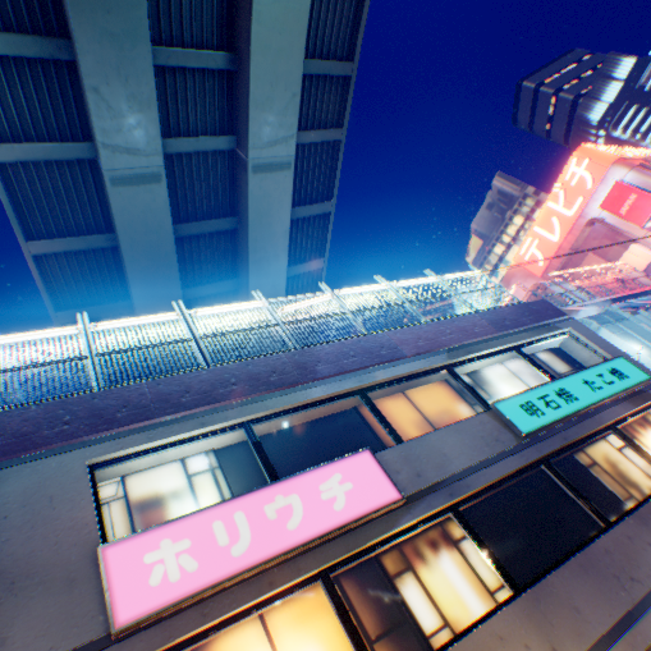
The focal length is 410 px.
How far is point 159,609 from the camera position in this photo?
4.73m

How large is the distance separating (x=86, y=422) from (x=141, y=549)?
102 inches

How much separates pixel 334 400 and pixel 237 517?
3.60 meters

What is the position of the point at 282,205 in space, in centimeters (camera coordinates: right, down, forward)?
(-203, -537, 1901)

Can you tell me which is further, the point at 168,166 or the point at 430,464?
the point at 168,166

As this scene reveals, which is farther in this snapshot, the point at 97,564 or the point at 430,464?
the point at 430,464

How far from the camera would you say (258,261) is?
795 inches

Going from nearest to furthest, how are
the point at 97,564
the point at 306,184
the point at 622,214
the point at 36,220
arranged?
the point at 97,564 → the point at 36,220 → the point at 306,184 → the point at 622,214

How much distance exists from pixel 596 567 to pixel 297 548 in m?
5.10

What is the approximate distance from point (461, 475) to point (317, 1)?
58.3 feet

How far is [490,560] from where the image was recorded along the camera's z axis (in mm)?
6534

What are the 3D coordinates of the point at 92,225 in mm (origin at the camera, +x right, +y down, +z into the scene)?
(-9674, -4073, 16864)

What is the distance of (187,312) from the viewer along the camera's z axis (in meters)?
9.95

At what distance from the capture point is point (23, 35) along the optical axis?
12.5 metres

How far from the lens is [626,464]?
979 cm

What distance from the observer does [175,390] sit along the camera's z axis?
7.73 metres

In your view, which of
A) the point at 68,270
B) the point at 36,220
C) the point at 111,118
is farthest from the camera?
the point at 68,270

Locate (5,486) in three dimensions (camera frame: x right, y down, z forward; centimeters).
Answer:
(-471, 237, 561)

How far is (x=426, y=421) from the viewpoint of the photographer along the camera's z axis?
31.1ft

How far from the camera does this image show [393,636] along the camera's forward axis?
5.75 metres

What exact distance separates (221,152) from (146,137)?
12.6 ft

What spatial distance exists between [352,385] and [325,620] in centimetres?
449

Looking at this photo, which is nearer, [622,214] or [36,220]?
[36,220]
